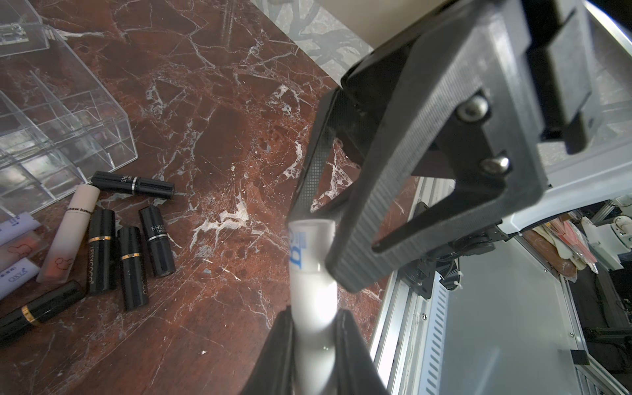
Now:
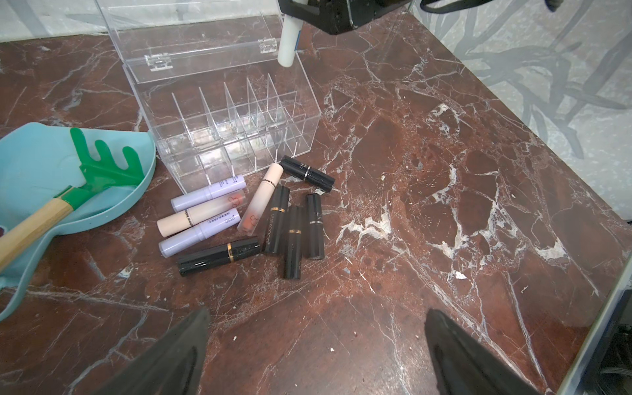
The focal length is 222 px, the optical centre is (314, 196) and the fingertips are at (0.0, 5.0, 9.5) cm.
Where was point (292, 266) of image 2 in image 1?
[134, 295]
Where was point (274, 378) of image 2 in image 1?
out of view
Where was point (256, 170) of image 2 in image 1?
[56, 198]
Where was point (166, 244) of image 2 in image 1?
out of view
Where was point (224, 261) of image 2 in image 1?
[23, 330]
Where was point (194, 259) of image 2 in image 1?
out of view
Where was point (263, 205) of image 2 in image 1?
[75, 241]
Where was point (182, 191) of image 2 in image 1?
out of view
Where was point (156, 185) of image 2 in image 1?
out of view
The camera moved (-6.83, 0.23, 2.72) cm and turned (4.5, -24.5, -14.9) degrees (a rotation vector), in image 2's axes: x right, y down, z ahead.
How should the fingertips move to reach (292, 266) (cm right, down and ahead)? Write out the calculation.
Match in image 1: (134, 295)
Lens distortion: small
With the camera's turn undone = (134, 295) rotated by (-4.5, 24.5, 14.9) degrees = (237, 262)
Shift in x = 237 - 292 = -55 px
Pixels from centre = 237 - 314 = -77 px
Depth = (focal length × move right - pixels from centre × move ahead) / shift = (222 × (-6.83) - (-77) × 2.72) / (-55) = (-1516.26 - (-209.44)) / (-55) = -1306.82 / (-55) = 23.8 cm
Right of the camera ≈ -2.4 cm
Down from the camera ≈ 7.1 cm
Offset = (right, down, depth) - fingertips = (-2.4, 7.1, 23.8) - (0.0, 5.0, 9.5) = (-2.4, 2.1, 14.3) cm
Is that point where the fingertips would close? no
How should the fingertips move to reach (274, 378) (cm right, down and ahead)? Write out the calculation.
Match in image 1: out of view, so can't triangulate
Estimated depth ≈ 20.9 cm
Right of the camera ≈ -3.8 cm
Down from the camera ≈ 16.1 cm
Offset = (right, down, depth) - fingertips = (-3.8, 16.1, 20.9) - (0.0, 5.0, 9.5) = (-3.8, 11.1, 11.4) cm
Is that point where the fingertips would close? no
